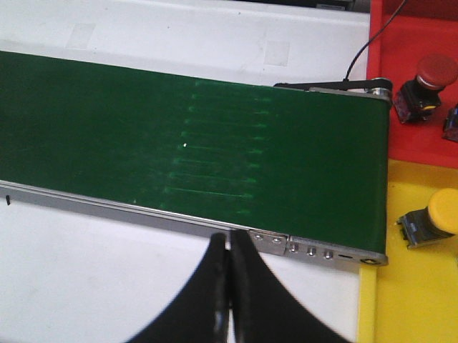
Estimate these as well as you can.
What 3D move in camera directions (left/right, up/down, forward/back) takes the yellow tray at (408, 296) to the position of the green conveyor belt at (285, 161)? Give it in cm. A rough figure will do. Positive means left and down and forward. Return JSON.
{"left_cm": 11, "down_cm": -13, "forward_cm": -1}

Take the yellow tray at (408, 296) as the reference point: in the frame, is the red button up or down from it? Return JSON.
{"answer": "up"}

On which side of the red button do the gripper's jaws appear in the photo, left or right? Return JSON.
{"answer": "left"}

